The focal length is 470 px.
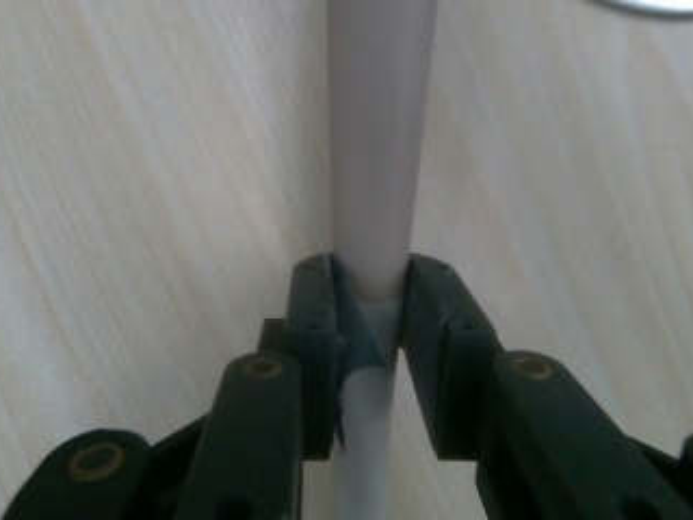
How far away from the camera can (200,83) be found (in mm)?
126

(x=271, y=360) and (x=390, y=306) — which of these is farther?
(x=390, y=306)

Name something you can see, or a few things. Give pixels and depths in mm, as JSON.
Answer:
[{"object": "handle", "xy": [382, 131], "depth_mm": 84}]

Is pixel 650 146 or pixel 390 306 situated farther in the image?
pixel 650 146

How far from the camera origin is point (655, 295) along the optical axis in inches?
5.90

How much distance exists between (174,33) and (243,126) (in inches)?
1.22

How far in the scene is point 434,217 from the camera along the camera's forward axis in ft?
0.450

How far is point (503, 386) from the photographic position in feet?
0.222

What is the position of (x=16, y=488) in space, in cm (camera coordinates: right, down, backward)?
(-8.6, 5.9, -11.7)

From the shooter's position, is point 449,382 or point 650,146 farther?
point 650,146

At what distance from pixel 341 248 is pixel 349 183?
0.013 metres

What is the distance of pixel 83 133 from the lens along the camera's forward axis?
0.120 m

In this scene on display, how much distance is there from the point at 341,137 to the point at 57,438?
10.7 centimetres

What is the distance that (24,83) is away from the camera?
118 millimetres

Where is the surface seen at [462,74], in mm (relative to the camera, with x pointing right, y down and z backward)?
(34, -54, -139)

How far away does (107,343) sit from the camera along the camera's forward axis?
0.397ft

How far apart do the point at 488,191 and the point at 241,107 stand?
0.075 m

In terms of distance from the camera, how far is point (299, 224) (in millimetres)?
130
